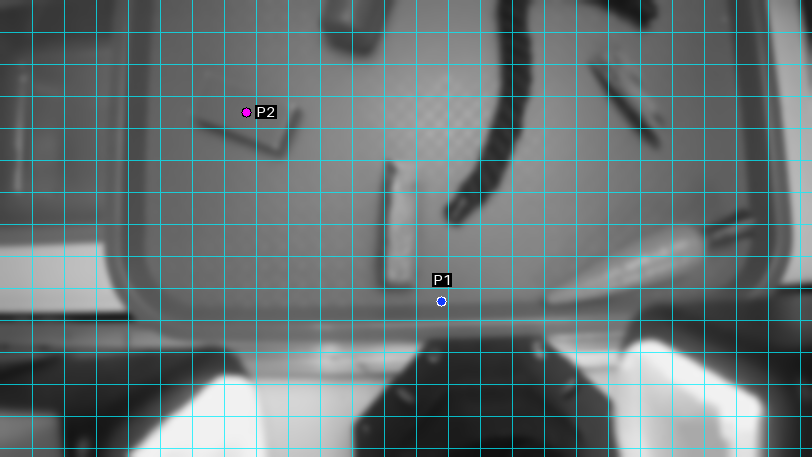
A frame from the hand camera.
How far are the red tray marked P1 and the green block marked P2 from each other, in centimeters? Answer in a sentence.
The Euclidean distance from the red tray marked P1 to the green block marked P2 measures 16.4 cm.
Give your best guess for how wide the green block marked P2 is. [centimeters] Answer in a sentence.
The green block marked P2 has a width of 3.0 cm.
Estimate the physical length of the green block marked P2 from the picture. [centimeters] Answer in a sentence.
Physically, the green block marked P2 is about 6.4 cm in length.
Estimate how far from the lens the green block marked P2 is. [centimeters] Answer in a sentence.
The camera is separated from the green block marked P2 by 28.9 cm.
